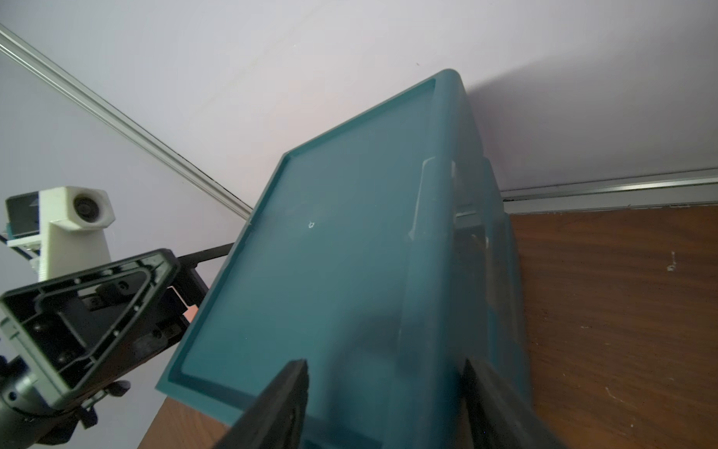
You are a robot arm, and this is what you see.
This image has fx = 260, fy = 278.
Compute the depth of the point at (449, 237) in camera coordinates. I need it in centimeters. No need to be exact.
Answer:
approx. 10 centimetres
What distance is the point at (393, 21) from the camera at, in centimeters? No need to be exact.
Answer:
approx. 23 centimetres
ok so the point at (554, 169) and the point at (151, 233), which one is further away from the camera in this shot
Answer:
the point at (151, 233)
